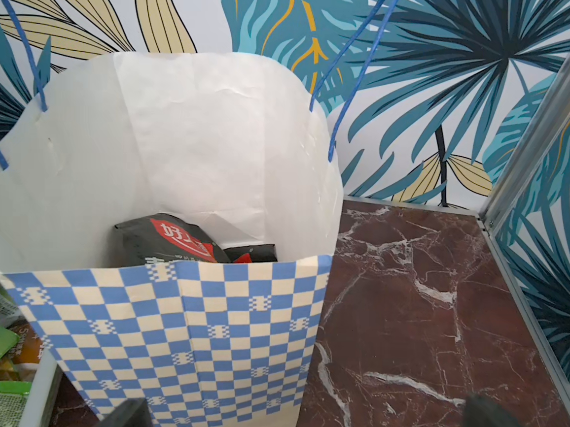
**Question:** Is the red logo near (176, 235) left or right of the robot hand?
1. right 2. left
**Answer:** 2

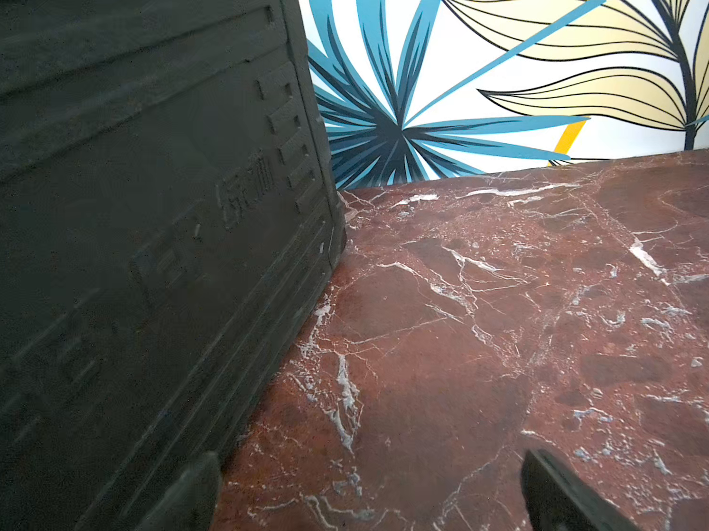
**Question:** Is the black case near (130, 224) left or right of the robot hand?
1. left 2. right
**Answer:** 1

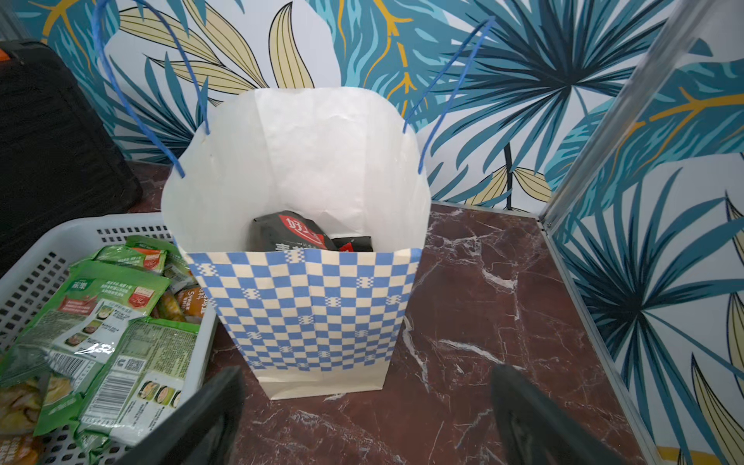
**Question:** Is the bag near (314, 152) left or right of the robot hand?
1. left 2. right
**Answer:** 1

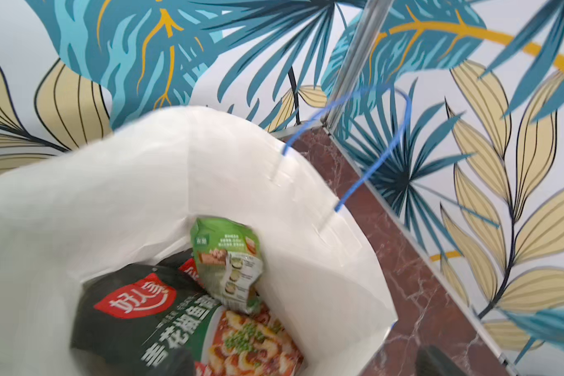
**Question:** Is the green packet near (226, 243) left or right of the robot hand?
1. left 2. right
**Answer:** 1

